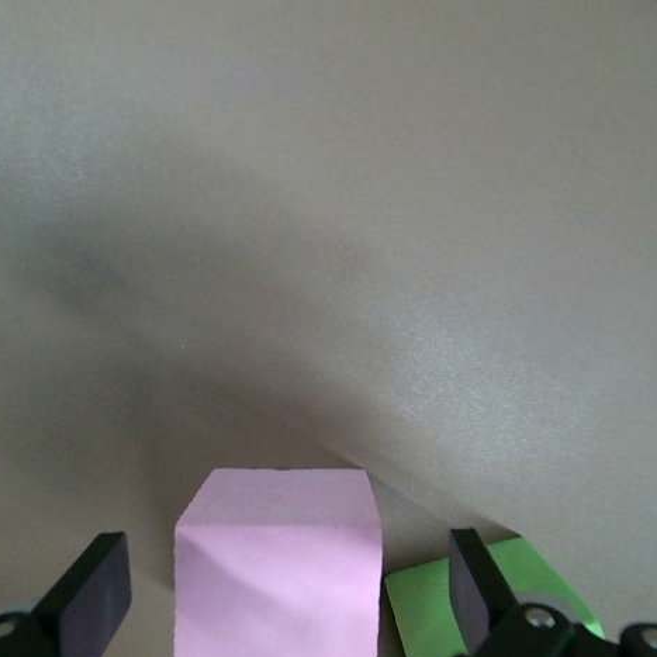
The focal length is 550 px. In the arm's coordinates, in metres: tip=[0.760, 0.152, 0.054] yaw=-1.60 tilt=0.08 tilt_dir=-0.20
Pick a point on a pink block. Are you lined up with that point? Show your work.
Pink block: at (279, 570)
Spot straight below the gripper: (291, 538)
Offset right in the image ~ -0.004 m
Offset up in the image ~ -0.009 m
Image right, in the arm's axes = (cos(yaw), sin(yaw)) = (cos(-1.60), sin(-1.60)) = (-0.029, -1.000)
Image up, in the arm's axes = (-sin(yaw), cos(yaw)) = (1.000, -0.029)
Move = offset right * image right + offset up * image up = -0.004 * (-0.029, -1.000) + (-0.009) * (1.000, -0.029) = (-0.009, 0.004) m
Goal = tip + move = (0.760, 0.152) + (-0.009, 0.004) = (0.751, 0.156) m
Distance to move = sqrt((-0.009)**2 + 0.004**2) = 0.010 m
Lined up (within 0.02 m)? 0.010 < 0.02, so yes
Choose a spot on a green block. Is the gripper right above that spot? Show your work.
Green block: at (429, 605)
Spot straight below the gripper: (291, 538)
Offset right in the image ~ 0.049 m
Offset up in the image ~ -0.039 m
Image right, in the arm's axes = (cos(yaw), sin(yaw)) = (cos(-1.60), sin(-1.60)) = (-0.029, -1.000)
Image up, in the arm's axes = (-sin(yaw), cos(yaw)) = (1.000, -0.029)
Move = offset right * image right + offset up * image up = 0.049 * (-0.029, -1.000) + (-0.039) * (1.000, -0.029) = (-0.040, -0.048) m
Goal = tip + move = (0.760, 0.152) + (-0.040, -0.048) = (0.720, 0.104) m
Distance to move = sqrt((-0.040)**2 + (-0.048)**2) = 0.062 m
Lined up (within 0.02 m)? 0.062 >= 0.02, so no
